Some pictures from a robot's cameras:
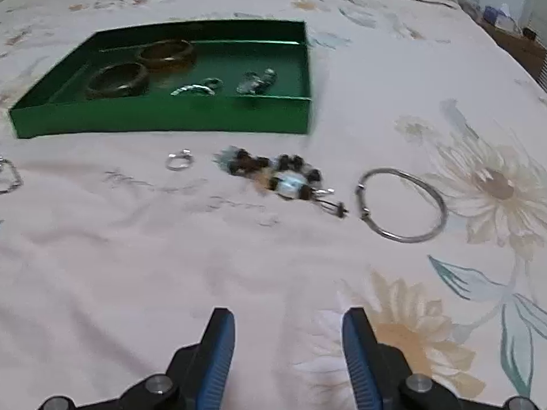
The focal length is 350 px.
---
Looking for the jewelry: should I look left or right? right
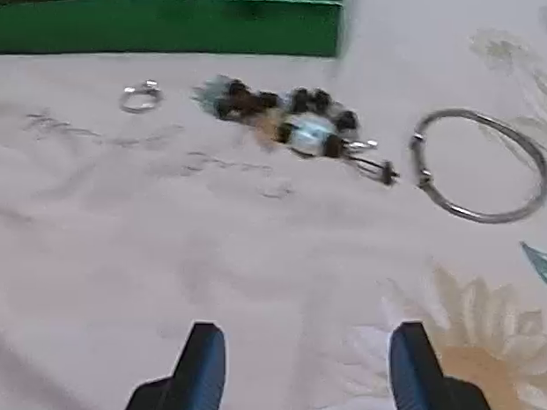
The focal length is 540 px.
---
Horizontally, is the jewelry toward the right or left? right
